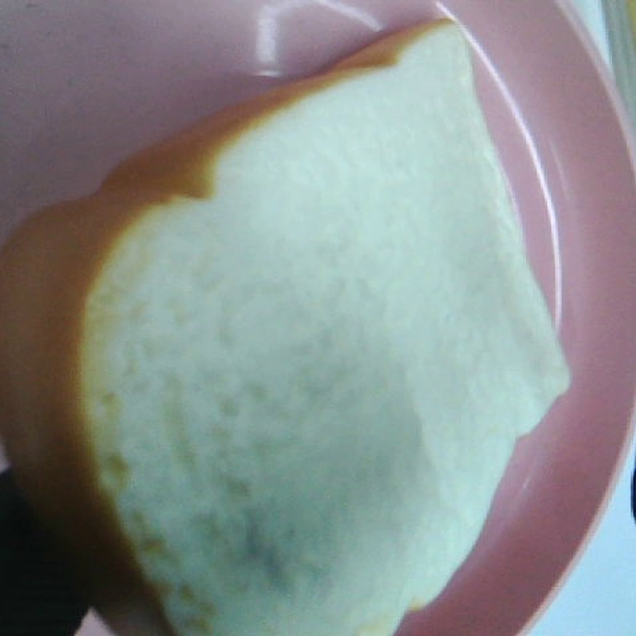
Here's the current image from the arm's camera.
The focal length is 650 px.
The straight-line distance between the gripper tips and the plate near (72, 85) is 3.8 in.
